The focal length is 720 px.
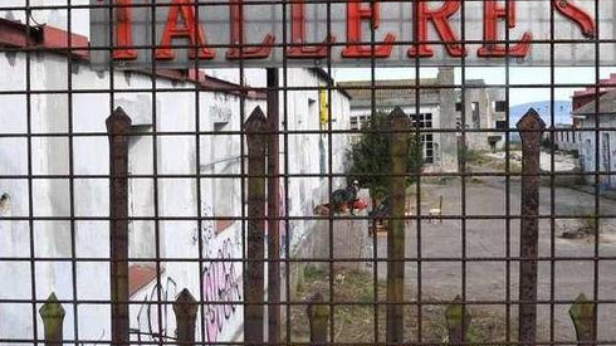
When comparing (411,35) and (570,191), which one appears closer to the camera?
(411,35)

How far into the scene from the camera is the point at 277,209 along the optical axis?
111 inches

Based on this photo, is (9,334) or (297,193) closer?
(9,334)

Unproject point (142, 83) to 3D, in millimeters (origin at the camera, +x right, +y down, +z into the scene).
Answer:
(-1453, -796, 6494)

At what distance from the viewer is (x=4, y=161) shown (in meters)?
4.43

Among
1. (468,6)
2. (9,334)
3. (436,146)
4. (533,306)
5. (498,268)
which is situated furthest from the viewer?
(436,146)

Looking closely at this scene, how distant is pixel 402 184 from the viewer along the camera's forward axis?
8.36ft

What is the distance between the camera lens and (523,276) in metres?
2.52

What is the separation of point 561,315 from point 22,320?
7.73 metres

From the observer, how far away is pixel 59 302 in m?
2.77

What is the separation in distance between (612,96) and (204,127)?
928 inches

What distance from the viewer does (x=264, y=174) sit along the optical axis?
2.64m

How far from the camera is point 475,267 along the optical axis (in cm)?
1353

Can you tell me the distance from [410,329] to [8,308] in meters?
5.42

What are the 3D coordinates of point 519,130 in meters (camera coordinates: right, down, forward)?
(0.75, -0.15, 2.48)

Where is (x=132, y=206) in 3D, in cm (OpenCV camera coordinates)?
(-160, 31, 684)

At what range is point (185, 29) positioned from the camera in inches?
123

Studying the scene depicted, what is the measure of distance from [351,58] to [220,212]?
6.51 metres

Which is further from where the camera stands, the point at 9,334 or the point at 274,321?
the point at 9,334

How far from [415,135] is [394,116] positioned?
173mm

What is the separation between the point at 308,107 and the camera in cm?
1833

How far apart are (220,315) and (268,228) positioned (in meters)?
5.86

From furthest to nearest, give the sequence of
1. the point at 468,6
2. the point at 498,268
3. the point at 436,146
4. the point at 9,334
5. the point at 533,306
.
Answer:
the point at 436,146, the point at 498,268, the point at 9,334, the point at 468,6, the point at 533,306
